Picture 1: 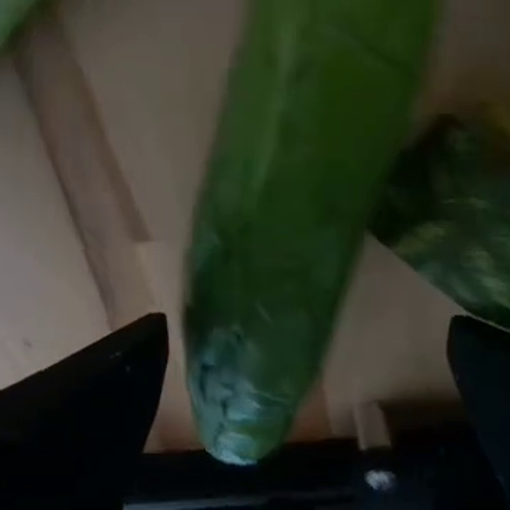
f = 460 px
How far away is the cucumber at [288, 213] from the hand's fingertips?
About 4 centimeters.
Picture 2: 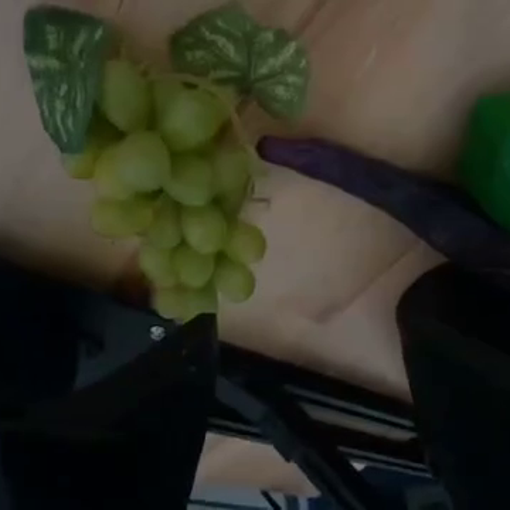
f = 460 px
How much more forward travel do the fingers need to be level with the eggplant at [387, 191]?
About 13 centimeters.
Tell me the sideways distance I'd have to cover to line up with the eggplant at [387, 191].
Right: 4 centimeters.
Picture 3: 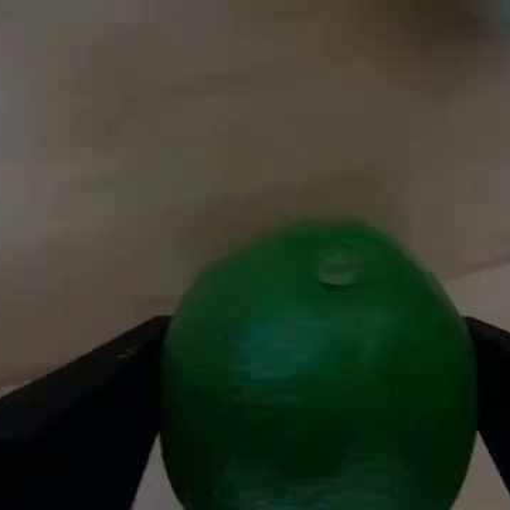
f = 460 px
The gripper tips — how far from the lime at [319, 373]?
About 3 centimeters.
